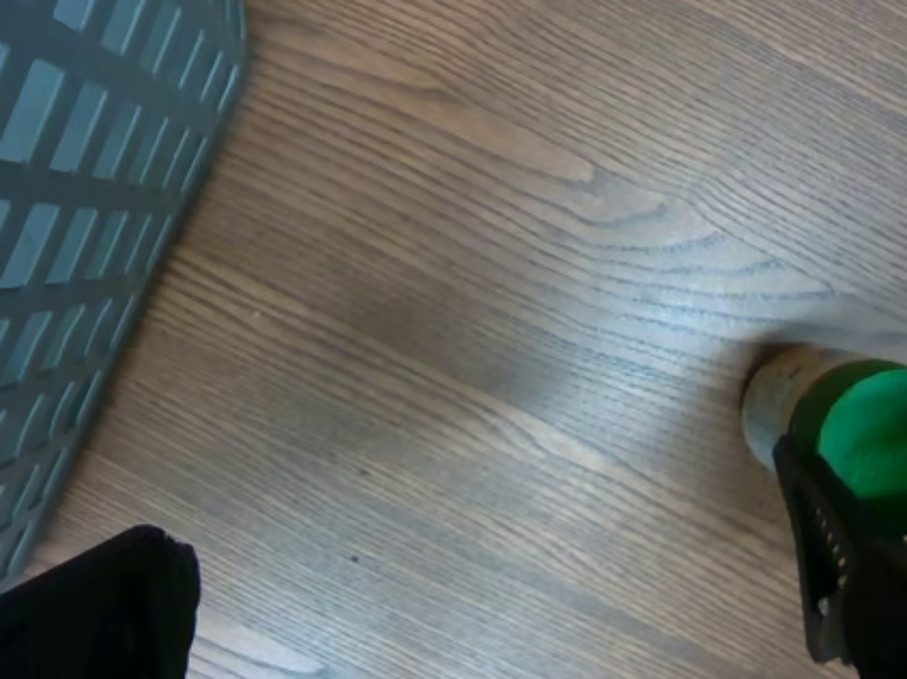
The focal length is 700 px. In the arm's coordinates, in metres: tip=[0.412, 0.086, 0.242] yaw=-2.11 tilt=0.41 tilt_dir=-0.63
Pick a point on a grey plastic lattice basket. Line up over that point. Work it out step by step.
Grey plastic lattice basket: pixel (33, 54)
Where the gripper would land: (491, 367)
Gap right in the picture ≈ -0.112 m
Gap up in the picture ≈ 0.094 m
Picture right, in the arm's axes = (cos(yaw), sin(yaw)) = (cos(-2.11), sin(-2.11)) = (-0.513, -0.858)
Picture up, in the arm's axes = (-sin(yaw), cos(yaw)) = (0.858, -0.513)
Move = gap right × picture right + gap up × picture up = -0.112 × (-0.513, -0.858) + 0.094 × (0.858, -0.513) = (0.138, 0.048) m
New position = tip + move = (0.412, 0.086) + (0.138, 0.048) = (0.550, 0.134) m
Length of the move = √(0.138² + 0.048²) = 0.146 m
Lined up to begin with (within 0.02 m)? 0.146 ≥ 0.02, so no
